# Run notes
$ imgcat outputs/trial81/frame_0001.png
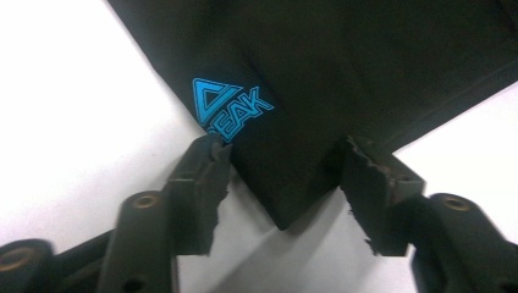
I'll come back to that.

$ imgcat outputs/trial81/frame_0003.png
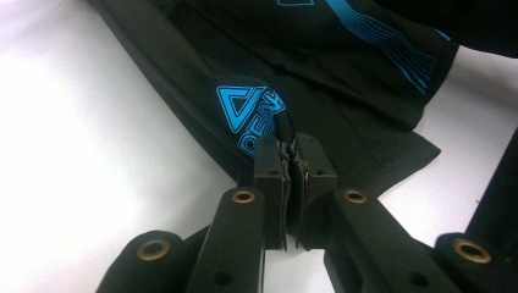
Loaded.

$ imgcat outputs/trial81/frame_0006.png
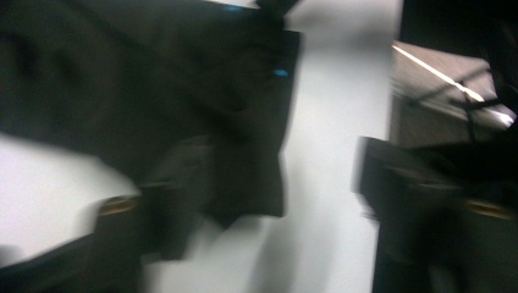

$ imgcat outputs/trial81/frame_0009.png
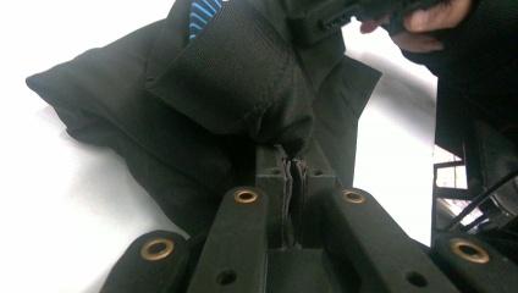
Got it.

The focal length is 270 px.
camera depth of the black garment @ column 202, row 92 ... 8.6 cm
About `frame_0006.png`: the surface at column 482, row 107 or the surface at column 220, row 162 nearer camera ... the surface at column 220, row 162
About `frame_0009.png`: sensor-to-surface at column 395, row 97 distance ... 26.9 cm
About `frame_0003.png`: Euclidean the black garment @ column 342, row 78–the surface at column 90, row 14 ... 23.8 cm
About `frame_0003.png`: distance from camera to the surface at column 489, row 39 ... 18.3 cm
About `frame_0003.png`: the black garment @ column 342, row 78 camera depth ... 21.4 cm
